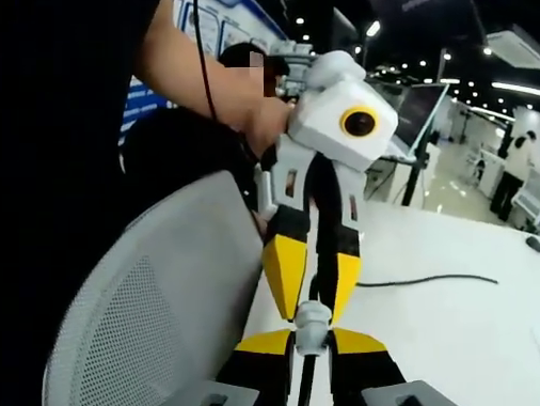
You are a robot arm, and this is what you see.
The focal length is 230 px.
Operator: The surface at <143, 352> is how far from the surface at <328, 74>?
Robot: approx 30.2 centimetres
Operator: So how far away from us is the surface at <383, 391> in this picture?
Robot: Looks like 4.4 centimetres.
Operator: Check which of the surface at <335, 350> and the surface at <179, 246> is farther from the camera.
Robot: The surface at <179, 246>, by depth.
